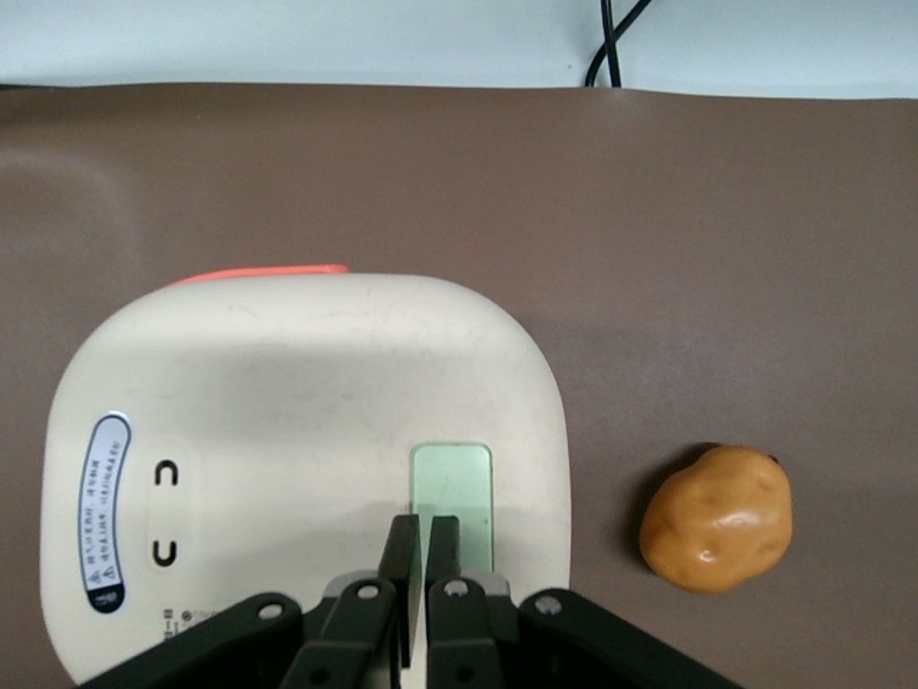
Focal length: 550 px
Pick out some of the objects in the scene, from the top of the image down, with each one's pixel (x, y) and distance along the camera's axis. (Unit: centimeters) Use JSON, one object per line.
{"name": "white plastic appliance", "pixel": [217, 442], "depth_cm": 17.9}
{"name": "orange-brown potato", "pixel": [723, 520], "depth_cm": 29.2}

